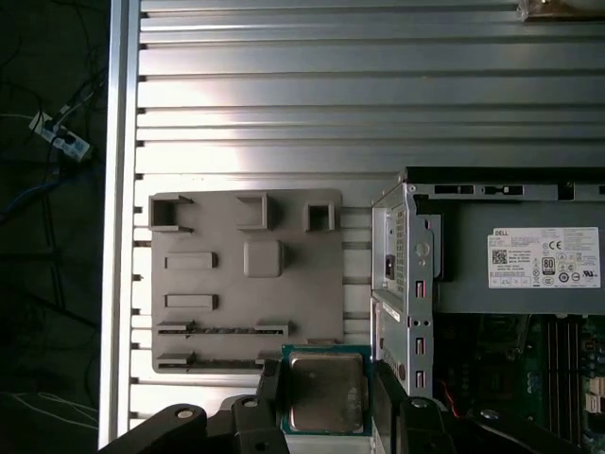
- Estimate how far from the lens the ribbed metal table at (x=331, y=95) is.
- 43.6 centimeters
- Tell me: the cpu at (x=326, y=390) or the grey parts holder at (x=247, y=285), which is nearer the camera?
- the cpu
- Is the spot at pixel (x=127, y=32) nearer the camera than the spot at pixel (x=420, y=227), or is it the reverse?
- the spot at pixel (x=420, y=227)
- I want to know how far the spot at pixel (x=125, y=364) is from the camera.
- 43.3 centimeters
